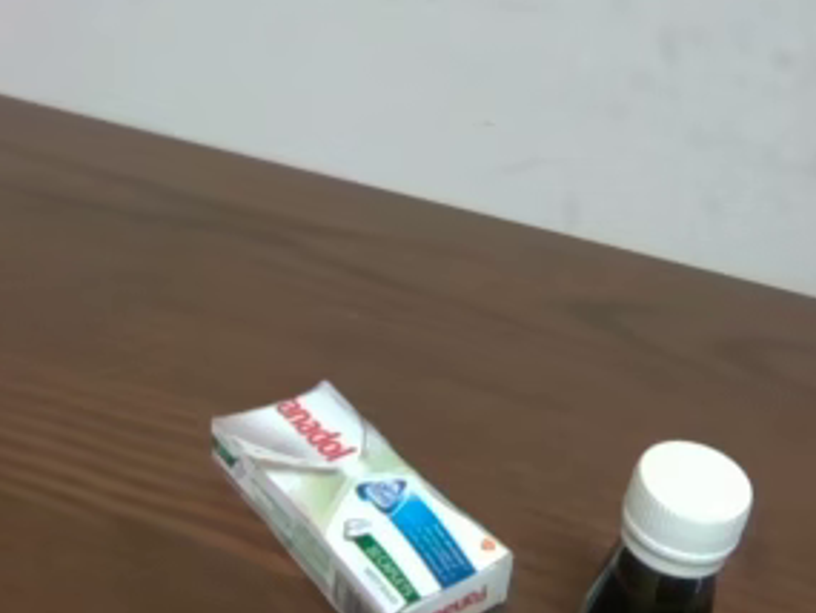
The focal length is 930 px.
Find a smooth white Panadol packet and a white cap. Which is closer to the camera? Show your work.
Smooth white Panadol packet: pixel (405, 562), depth ≈ 29.5 cm
White cap: pixel (691, 488), depth ≈ 22.2 cm
Depths: 22.2 < 29.5
Answer: white cap
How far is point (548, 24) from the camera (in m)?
0.550
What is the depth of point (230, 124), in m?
0.615
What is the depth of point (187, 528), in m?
0.332
